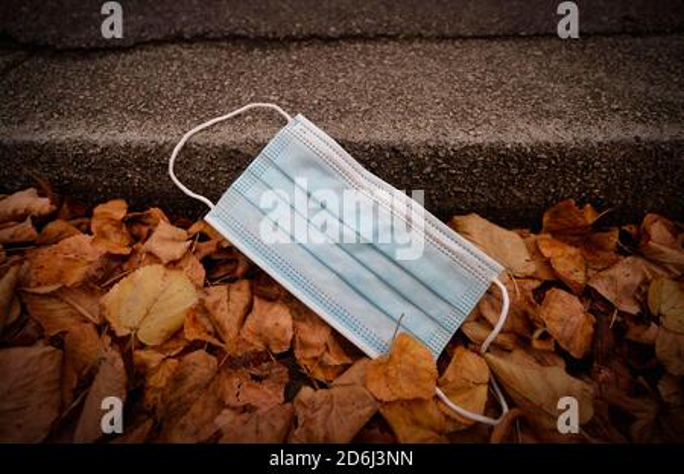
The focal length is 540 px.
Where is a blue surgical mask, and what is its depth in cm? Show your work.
Location: (348, 240)
Endpoints: (184, 137), (494, 334)
Apparent size = sqrt((494 - 184)**2 + (334 - 137)**2) = 367 px
Physical size ~ 24.6 cm
Depth = focal length * physical size / apparent size = 540 * 24.6 / 367 = 36.2 cm
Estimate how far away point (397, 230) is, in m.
0.36
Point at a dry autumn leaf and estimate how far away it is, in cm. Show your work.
Location: (540, 386)
Endpoints: (485, 357), (593, 413)
Apparent size = sqrt((593 - 485)**2 + (413 - 357)**2) = 122 px
Physical size ~ 7.3 cm
Depth = focal length * physical size / apparent size = 540 * 7.3 / 122 = 32.3 cm
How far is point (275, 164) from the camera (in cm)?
37.0
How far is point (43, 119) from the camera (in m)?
0.40
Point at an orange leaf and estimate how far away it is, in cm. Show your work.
Location: (98, 394)
Endpoints: (82, 441), (119, 354)
Apparent size = sqrt((119 - 82)**2 + (441 - 354)**2) = 95 px
Physical size ~ 5.6 cm
Depth = focal length * physical size / apparent size = 540 * 5.6 / 95 = 31.8 cm
